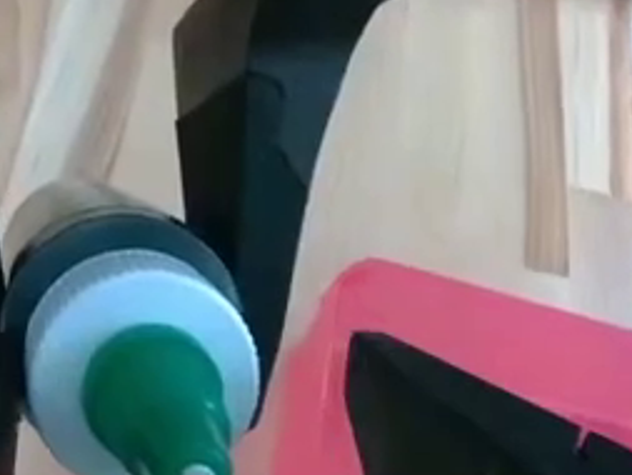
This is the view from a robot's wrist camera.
(1) Please compare point (x=201, y=158) and point (x=540, y=188) and say which is nearer to the camera.
Solution: point (x=201, y=158)
(2) Estimate depth: point (x=508, y=133).
Solution: 44.7 cm
(3) depth from camera for point (x=578, y=226)
Solution: 43.6 cm
(4) Work out how far point (x=418, y=186) is from the camera's viewpoint.
Solution: 41.4 cm
(5) What is the depth value of point (x=208, y=166)?
Solution: 13.3 cm
